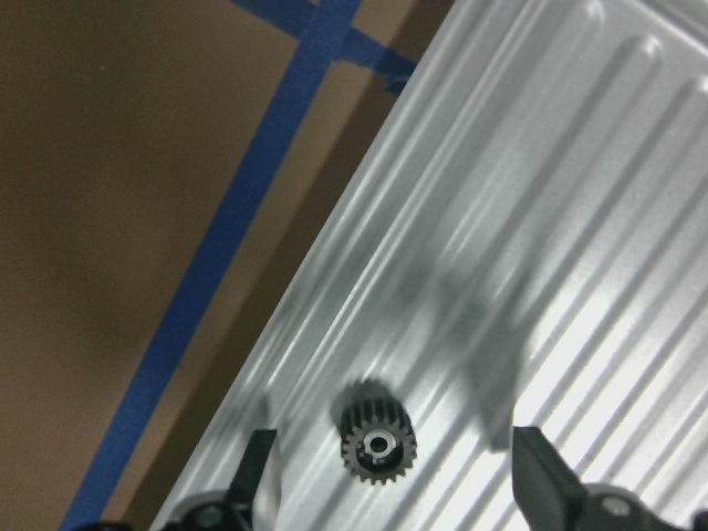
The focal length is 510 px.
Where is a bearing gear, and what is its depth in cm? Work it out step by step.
Position in the image: (379, 445)
Endpoints: (375, 397), (381, 482)
Size in the image = sqrt((381 - 375)^2 + (482 - 397)^2) = 85 px
Actual size: about 2.3 cm
Depth = focal length * actual size / size in the image = 510 * 2.3 / 85 = 13.8 cm
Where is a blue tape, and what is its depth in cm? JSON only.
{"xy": [325, 30], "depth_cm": 13.6}
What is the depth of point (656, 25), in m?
0.136
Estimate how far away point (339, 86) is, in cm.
13.9
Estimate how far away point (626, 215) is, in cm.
14.5
